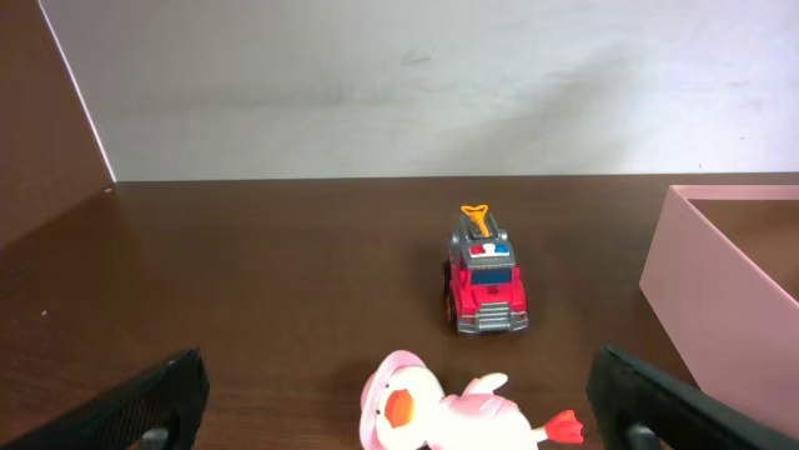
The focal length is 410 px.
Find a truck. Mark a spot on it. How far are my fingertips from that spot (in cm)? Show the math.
Where the fingertips would meet: pixel (397, 369), depth ≈ 9.5 cm
Truck: pixel (483, 289), depth ≈ 32.6 cm
Ahead = object depth - fingertip depth = 32.6 - 9.5 = 23.1 cm
Right of the fingertips ≈ 6.7 cm
Down from the fingertips ≈ 1.7 cm
Distance = sqrt(ahead^2 + right^2 + down^2) = sqrt(23.1^2 + 6.7^2 + 1.7^2) = 24.1 cm
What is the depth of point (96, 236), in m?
0.525
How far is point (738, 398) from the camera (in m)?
0.243
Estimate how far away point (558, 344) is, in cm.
32.2
